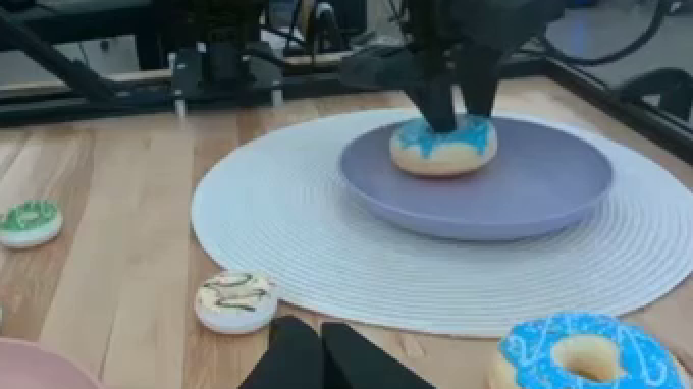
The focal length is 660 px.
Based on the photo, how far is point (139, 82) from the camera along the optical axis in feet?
2.526

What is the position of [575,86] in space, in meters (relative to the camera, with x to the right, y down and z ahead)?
(0.239, -0.113, 0.749)

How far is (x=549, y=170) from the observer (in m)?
0.547

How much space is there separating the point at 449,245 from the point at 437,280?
0.045 m

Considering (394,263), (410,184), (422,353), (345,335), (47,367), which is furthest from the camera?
(410,184)

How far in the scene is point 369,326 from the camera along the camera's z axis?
382 mm

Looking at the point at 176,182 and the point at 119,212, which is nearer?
the point at 119,212

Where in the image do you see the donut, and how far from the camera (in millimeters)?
[443, 147], 526 millimeters

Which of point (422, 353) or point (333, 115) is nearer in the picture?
point (422, 353)

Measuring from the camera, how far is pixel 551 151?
1.845 feet

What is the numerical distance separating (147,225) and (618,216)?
1.121 ft

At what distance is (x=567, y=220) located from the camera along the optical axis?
0.457 meters

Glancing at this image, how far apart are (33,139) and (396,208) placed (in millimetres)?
432

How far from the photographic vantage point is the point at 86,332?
37.6cm

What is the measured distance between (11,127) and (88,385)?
51.1cm

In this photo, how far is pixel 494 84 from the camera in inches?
21.08

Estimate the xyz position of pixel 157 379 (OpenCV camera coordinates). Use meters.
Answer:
(-0.101, 0.099, 0.340)

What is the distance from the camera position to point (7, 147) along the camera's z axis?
65.3 cm
